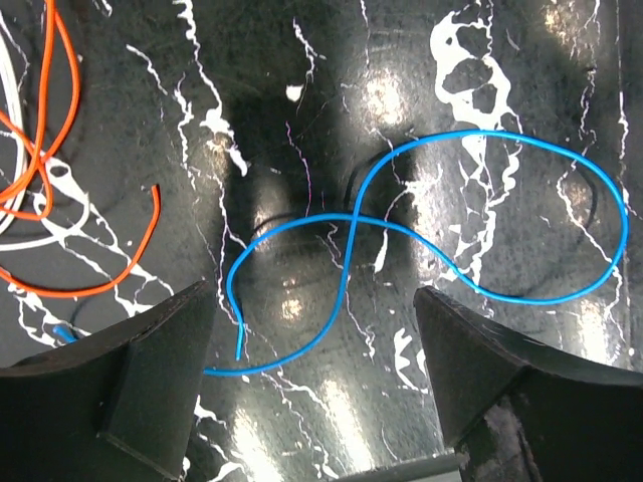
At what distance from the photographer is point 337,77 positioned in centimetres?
14.0

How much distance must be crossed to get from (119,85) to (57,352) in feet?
0.337

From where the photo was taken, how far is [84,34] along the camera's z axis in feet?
0.440

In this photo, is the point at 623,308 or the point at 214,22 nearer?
the point at 214,22

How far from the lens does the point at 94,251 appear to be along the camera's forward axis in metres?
0.165

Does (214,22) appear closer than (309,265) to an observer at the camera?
Yes

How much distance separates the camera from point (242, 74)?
0.139 m

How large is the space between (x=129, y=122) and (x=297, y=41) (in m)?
0.069

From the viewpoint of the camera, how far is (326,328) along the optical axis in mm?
179

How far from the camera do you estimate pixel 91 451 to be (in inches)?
2.79

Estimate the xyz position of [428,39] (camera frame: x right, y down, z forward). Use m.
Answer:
(0.037, -0.071, 0.135)

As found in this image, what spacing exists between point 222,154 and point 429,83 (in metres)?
0.081

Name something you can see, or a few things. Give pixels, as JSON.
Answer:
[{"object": "blue cable", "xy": [354, 216]}]

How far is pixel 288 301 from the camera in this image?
0.174 m

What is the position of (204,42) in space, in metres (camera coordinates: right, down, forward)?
(-0.041, -0.070, 0.135)

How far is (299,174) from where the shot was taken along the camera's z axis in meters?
0.153

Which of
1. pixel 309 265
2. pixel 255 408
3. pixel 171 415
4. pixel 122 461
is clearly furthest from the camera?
pixel 255 408

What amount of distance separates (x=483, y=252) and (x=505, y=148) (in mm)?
44
